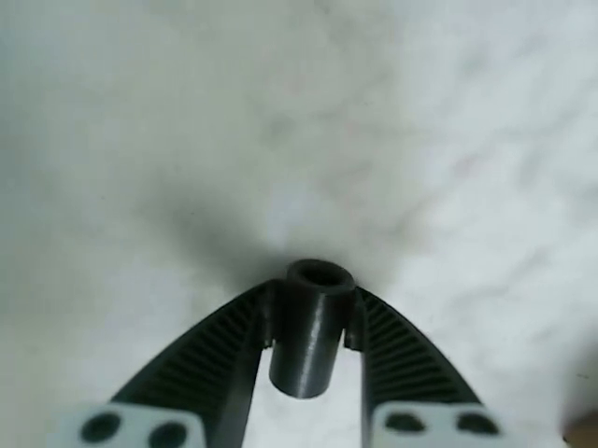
Camera-to-white bench near 141,112 range (m)? Round it. -> 0.10 metres
What's the depth of the short black plastic sleeve near 306,351 in this frame (m)? Round it. -> 0.11 metres
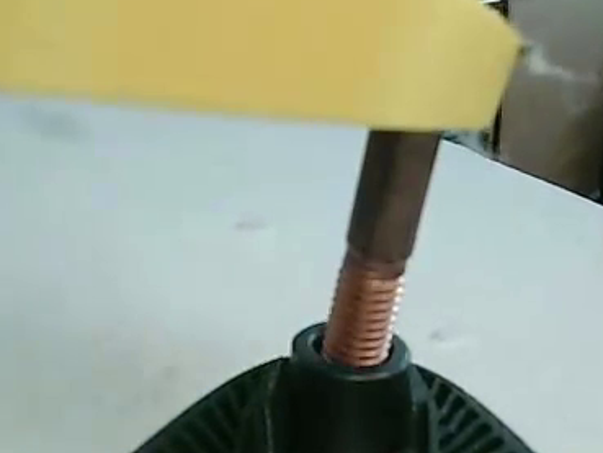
Camera-to-black sleeve near 339,448 range (m)? Round it. -> 0.12 metres
What's the depth of the spot at 174,139 in this frame (m)? Round it. -> 0.52 metres
